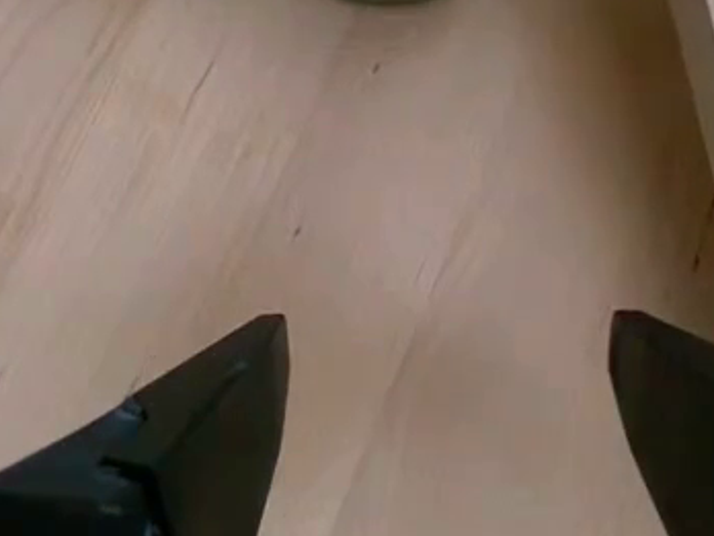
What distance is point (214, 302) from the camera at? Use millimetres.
163 millimetres

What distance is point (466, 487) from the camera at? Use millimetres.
171 millimetres

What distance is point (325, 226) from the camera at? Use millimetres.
167 millimetres

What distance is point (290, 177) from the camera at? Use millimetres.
166 millimetres

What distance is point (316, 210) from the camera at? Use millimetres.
167 millimetres

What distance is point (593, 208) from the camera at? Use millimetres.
178 millimetres

